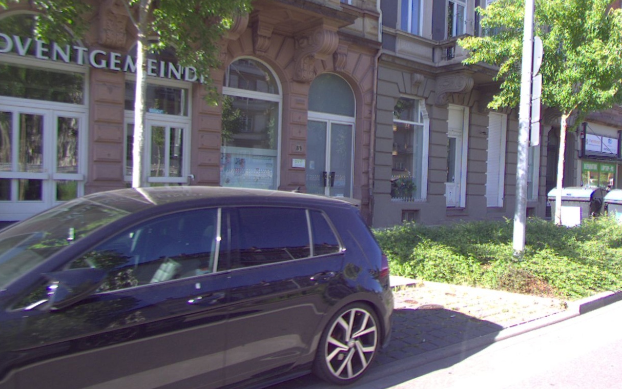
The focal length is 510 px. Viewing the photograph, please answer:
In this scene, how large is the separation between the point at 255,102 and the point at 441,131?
593cm

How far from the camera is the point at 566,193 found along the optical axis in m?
13.4

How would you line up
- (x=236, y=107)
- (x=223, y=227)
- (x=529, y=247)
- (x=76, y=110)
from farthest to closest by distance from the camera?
(x=236, y=107)
(x=76, y=110)
(x=529, y=247)
(x=223, y=227)

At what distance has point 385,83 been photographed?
46.9ft

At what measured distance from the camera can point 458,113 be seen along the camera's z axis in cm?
1688

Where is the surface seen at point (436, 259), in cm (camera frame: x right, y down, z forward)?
(199, 98, 790)

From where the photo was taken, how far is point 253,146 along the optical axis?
12.5 metres

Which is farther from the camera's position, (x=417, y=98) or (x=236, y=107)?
(x=417, y=98)

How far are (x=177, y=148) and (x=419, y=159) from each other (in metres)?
7.56

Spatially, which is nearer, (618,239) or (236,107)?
(618,239)

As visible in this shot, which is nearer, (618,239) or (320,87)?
(618,239)

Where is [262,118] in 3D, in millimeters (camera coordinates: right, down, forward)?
(-1308, -1975, 13884)

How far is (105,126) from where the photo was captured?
10.1 metres

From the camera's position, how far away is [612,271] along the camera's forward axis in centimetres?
735

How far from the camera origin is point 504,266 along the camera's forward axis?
7325mm

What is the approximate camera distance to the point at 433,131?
617 inches

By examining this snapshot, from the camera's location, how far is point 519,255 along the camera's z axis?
7.40m

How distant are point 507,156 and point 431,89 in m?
4.73

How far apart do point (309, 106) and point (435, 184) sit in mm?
4990

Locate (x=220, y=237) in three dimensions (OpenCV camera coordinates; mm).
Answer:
(-583, 264, 3354)

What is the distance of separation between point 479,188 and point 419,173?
101 inches

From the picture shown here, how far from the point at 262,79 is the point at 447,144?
6213 mm

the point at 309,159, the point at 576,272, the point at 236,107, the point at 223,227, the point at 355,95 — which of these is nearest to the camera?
the point at 223,227
